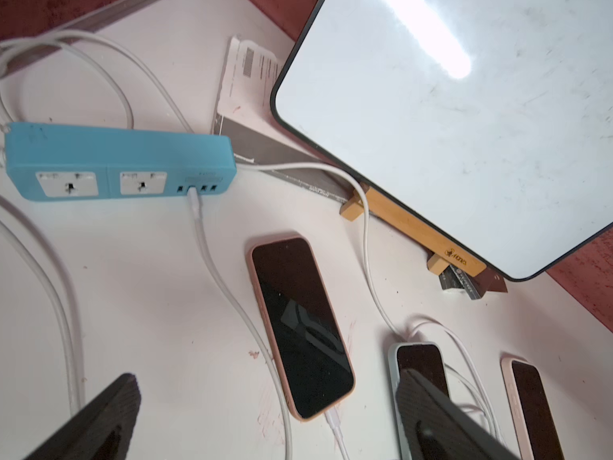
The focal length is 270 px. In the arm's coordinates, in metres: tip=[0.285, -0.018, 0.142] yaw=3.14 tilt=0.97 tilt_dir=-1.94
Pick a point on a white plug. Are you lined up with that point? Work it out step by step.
White plug: at (334, 419)
Spot straight below the gripper: (186, 369)
Offset right in the picture ≈ 0.132 m
Offset up in the picture ≈ -0.042 m
Picture right, in the arm's axes = (cos(yaw), sin(yaw)) = (cos(3.14), sin(3.14)) = (-1.000, 0.002)
Picture up, in the arm's axes = (-sin(yaw), cos(yaw)) = (-0.002, -1.000)
Move = offset right * picture right + offset up * picture up = 0.132 * (-1.000, 0.002) + (-0.042) * (-0.002, -1.000) = (-0.132, 0.042) m
Target = tip + move = (0.285, -0.018) + (-0.132, 0.042) = (0.153, 0.024) m
Length of the move = sqrt((-0.132)^2 + 0.042^2) = 0.139 m
Lined up (within 0.02 m)? 0.139 >= 0.02, so no
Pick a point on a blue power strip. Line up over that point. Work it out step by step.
Blue power strip: at (120, 167)
Spot straight below the gripper: (186, 369)
Offset right in the picture ≈ -0.070 m
Offset up in the picture ≈ 0.127 m
Picture right, in the arm's axes = (cos(yaw), sin(yaw)) = (cos(3.14), sin(3.14)) = (-1.000, 0.002)
Picture up, in the arm's axes = (-sin(yaw), cos(yaw)) = (-0.002, -1.000)
Move = offset right * picture right + offset up * picture up = -0.070 * (-1.000, 0.002) + 0.127 * (-0.002, -1.000) = (0.070, -0.127) m
Target = tip + move = (0.285, -0.018) + (0.070, -0.127) = (0.355, -0.145) m
Length of the move = sqrt(0.070^2 + (-0.127)^2) = 0.145 m
Already lined up (within 0.02 m)? 0.145 >= 0.02, so no
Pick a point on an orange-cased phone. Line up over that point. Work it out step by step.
Orange-cased phone: at (302, 326)
Spot straight below the gripper: (186, 369)
Offset right in the picture ≈ 0.102 m
Offset up in the picture ≈ 0.032 m
Picture right, in the arm's axes = (cos(yaw), sin(yaw)) = (cos(3.14), sin(3.14)) = (-1.000, 0.002)
Picture up, in the arm's axes = (-sin(yaw), cos(yaw)) = (-0.002, -1.000)
Move = offset right * picture right + offset up * picture up = 0.102 * (-1.000, 0.002) + 0.032 * (-0.002, -1.000) = (-0.102, -0.032) m
Target = tip + move = (0.285, -0.018) + (-0.102, -0.032) = (0.183, -0.050) m
Length of the move = sqrt((-0.102)^2 + (-0.032)^2) = 0.107 m
Already lined up (within 0.02 m)? 0.107 >= 0.02, so no
